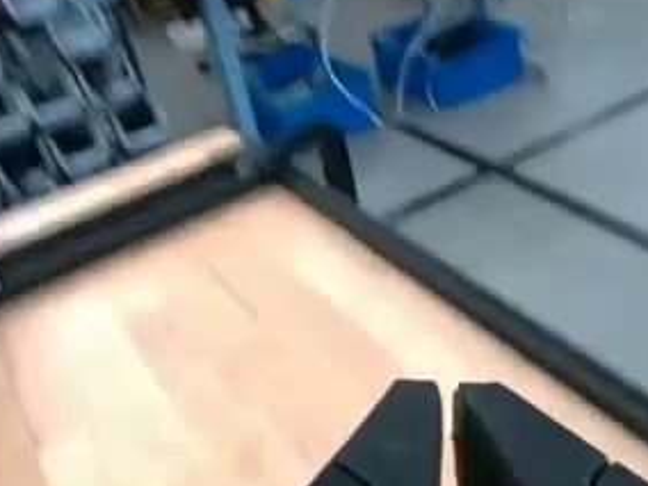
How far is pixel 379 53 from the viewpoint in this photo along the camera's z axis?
10.502 ft

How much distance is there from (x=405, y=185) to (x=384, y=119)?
617mm

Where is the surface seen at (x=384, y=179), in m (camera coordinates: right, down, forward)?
(0.221, -0.227, 2.654)

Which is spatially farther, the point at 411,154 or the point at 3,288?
the point at 411,154

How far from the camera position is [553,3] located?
3935 millimetres

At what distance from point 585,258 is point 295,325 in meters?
1.639

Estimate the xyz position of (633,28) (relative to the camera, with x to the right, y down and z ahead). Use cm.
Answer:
(146.7, -101.5, 343.9)

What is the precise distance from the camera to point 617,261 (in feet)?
6.545

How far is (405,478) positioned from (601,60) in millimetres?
3469

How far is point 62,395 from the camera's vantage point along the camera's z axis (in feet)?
1.858

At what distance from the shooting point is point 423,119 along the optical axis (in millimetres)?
3037

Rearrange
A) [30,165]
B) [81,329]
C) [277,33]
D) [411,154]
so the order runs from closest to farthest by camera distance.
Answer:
[81,329] < [30,165] < [411,154] < [277,33]

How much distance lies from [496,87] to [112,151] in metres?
1.608

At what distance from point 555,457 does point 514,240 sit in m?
2.176

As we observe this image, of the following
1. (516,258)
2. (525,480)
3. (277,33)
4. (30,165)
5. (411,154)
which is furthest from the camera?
(277,33)

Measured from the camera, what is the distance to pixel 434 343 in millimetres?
527

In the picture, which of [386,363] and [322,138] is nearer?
[386,363]

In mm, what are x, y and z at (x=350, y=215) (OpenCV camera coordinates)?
(25, -25, 687)

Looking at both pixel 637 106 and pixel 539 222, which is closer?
pixel 539 222

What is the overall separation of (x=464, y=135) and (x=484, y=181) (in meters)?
0.379

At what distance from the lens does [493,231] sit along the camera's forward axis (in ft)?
7.375

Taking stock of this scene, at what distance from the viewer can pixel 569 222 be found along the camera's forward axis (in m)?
2.203

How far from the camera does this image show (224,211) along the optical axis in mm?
767
